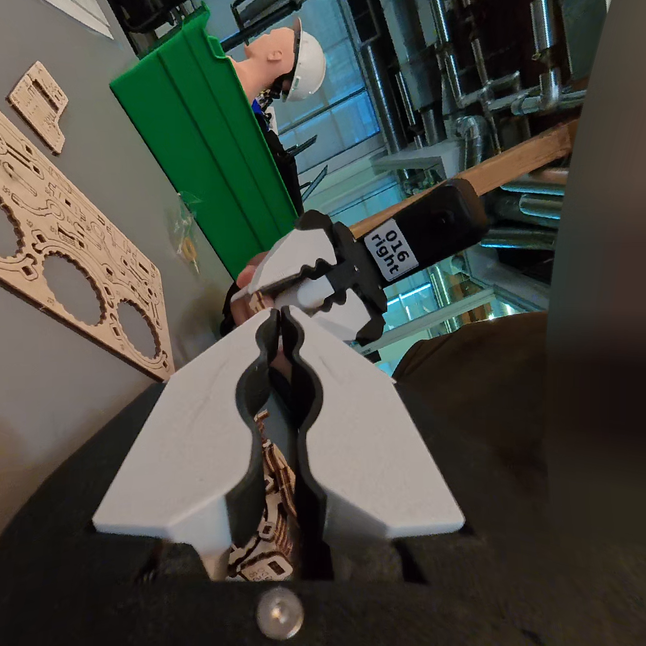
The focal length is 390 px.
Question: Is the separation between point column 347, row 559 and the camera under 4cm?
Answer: Nope.

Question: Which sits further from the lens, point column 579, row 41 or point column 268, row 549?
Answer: Point column 579, row 41.

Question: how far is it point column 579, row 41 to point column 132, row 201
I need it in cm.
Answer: 292cm.

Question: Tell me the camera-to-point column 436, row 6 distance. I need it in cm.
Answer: 396cm.

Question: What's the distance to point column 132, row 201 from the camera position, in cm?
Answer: 26cm.

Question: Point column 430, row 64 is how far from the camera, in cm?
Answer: 482cm.

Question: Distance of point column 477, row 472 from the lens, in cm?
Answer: 8cm.

